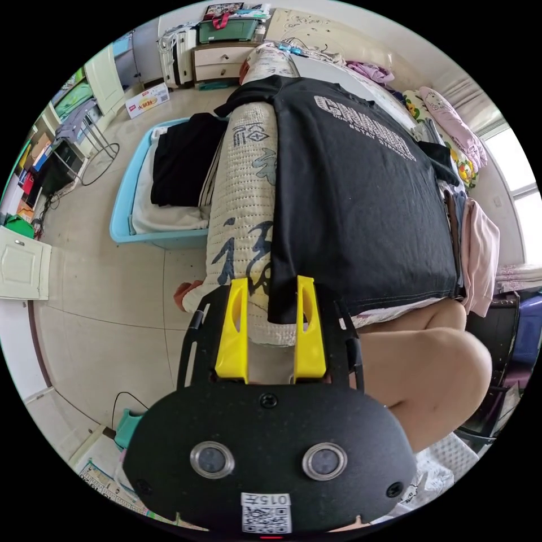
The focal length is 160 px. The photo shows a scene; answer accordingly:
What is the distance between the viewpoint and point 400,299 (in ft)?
0.675

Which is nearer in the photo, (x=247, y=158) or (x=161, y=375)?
(x=247, y=158)

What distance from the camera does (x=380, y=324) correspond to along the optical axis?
264 millimetres

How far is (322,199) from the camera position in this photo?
0.182 metres

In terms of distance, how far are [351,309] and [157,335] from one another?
73.3 centimetres

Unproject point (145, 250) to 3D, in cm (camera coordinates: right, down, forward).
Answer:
(-56.1, -11.3, 55.7)

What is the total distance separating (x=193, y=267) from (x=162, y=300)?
19.8cm

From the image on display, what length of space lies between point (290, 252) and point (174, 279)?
1.948 ft

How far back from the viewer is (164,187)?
13.62 inches

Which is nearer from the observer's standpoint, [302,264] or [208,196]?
[302,264]

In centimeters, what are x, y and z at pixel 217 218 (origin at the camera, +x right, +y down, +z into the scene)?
(-7.5, -7.7, 19.7)

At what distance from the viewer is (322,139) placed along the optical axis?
198 mm

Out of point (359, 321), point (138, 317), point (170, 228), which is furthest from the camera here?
point (138, 317)

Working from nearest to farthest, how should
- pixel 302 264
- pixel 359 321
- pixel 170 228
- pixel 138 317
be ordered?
pixel 302 264
pixel 359 321
pixel 170 228
pixel 138 317

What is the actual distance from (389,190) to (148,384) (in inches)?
43.14

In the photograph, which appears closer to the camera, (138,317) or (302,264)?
(302,264)

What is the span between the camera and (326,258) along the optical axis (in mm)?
174

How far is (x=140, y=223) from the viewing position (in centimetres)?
35.8

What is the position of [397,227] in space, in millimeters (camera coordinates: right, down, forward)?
(205, -80, 206)

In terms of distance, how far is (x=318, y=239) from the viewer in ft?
0.573

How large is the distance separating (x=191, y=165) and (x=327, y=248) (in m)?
0.451

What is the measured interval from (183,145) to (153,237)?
0.296 m

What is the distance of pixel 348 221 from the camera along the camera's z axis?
0.183m
